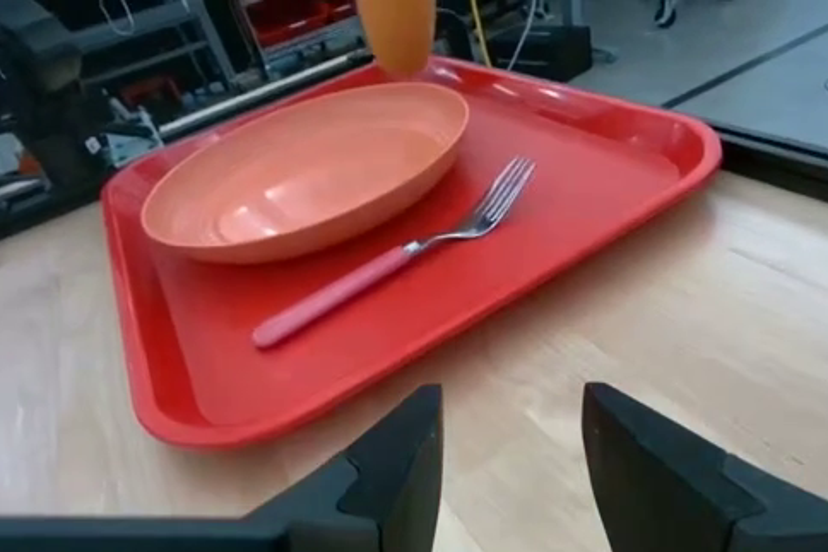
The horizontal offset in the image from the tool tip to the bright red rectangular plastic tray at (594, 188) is 7.5 centimeters to the right.
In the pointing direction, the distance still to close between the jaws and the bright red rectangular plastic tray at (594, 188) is 25.6 centimeters.
